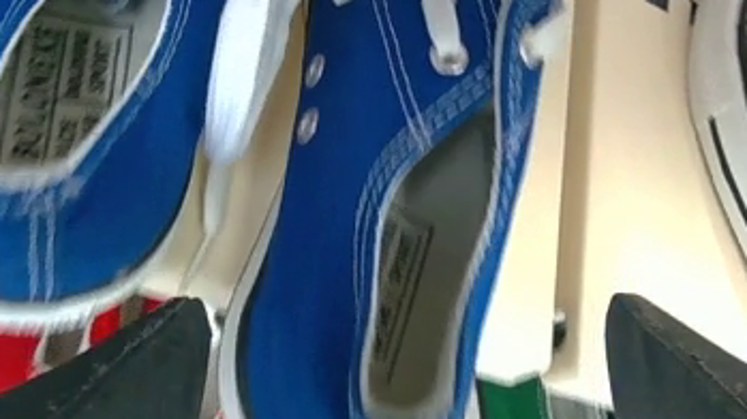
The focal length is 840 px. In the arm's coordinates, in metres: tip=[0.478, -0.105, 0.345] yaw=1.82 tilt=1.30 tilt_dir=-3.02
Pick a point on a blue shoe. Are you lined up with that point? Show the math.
Blue shoe: at (347, 358)
Going straight down, the gripper lands at: (344, 356)
Gap right in the image ≈ 0.001 m
Gap up in the image ≈ 0.001 m
Image right, in the arm's axes = (cos(yaw), sin(yaw)) = (cos(1.82), sin(1.82)) = (-0.247, 0.969)
Image up, in the arm's axes = (-sin(yaw), cos(yaw)) = (-0.969, -0.247)
Move = gap right × image right + gap up × image up = 0.001 × (-0.247, 0.969) + 0.001 × (-0.969, -0.247) = (-0.001, 0.001) m
Target = tip + move = (0.478, -0.105) + (-0.001, 0.001) = (0.477, -0.104) m
Distance to move = √((-0.001)² + 0.001²) = 0.001 m
Lined up (within 0.02 m)? 0.001 < 0.02, so yes
